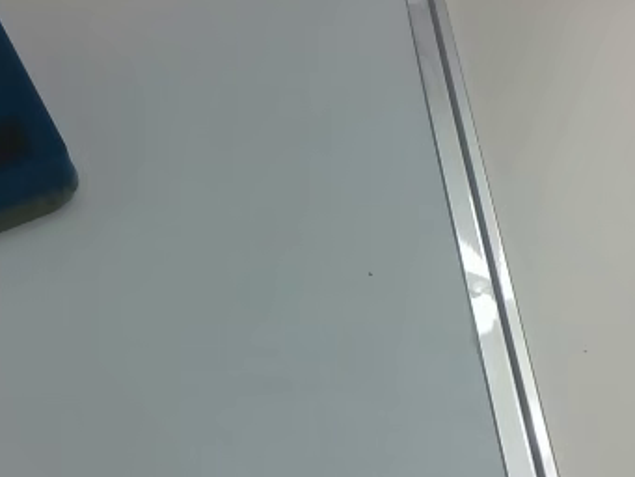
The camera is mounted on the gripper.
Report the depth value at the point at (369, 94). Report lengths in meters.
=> 0.500 m
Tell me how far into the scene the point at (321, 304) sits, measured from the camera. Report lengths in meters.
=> 0.426 m
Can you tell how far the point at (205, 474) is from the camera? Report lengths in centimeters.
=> 37.7 cm
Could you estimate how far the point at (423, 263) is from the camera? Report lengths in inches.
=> 17.4 in
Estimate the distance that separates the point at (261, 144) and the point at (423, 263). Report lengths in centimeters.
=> 8.9 cm
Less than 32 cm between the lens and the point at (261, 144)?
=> No
